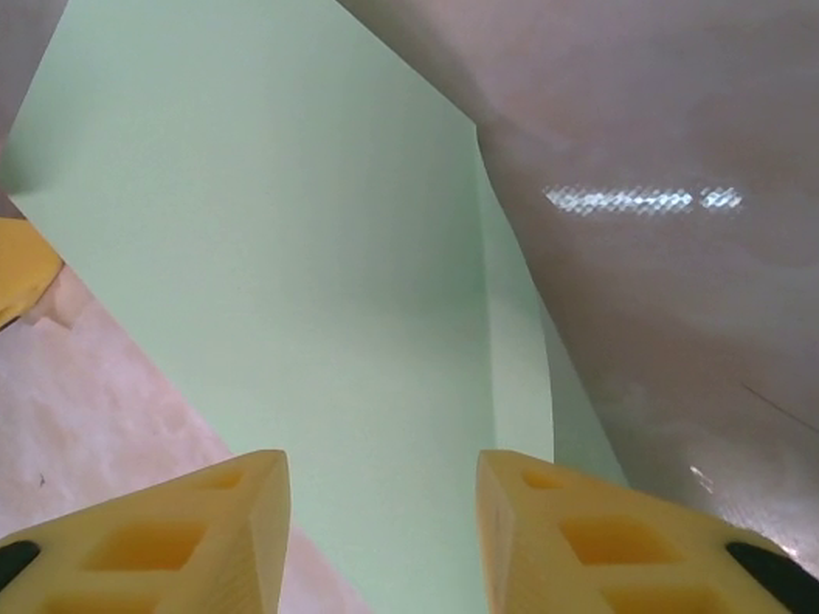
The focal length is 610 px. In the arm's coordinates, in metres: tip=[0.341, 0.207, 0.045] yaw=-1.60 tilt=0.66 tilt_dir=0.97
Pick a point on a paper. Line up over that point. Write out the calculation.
Paper: pixel (287, 227)
Going straight down, the gripper lands at: (466, 417)
Gap right in the image ≈ -0.037 m
Gap up in the image ≈ 0.036 m
Image right, in the arm's axes = (cos(yaw), sin(yaw)) = (cos(-1.60), sin(-1.60)) = (-0.029, -1.000)
Image up, in the arm's axes = (-sin(yaw), cos(yaw)) = (1.000, -0.029)
Move = gap right * image right + gap up * image up = -0.037 * (-0.029, -1.000) + 0.036 * (1.000, -0.029) = (0.037, 0.036) m
New position = tip + move = (0.341, 0.207) + (0.037, 0.036) = (0.378, 0.243) m
Distance to move = sqrt(0.037^2 + 0.036^2) = 0.052 m
Lined up before the move (within 0.02 m)? 0.052 >= 0.02, so no
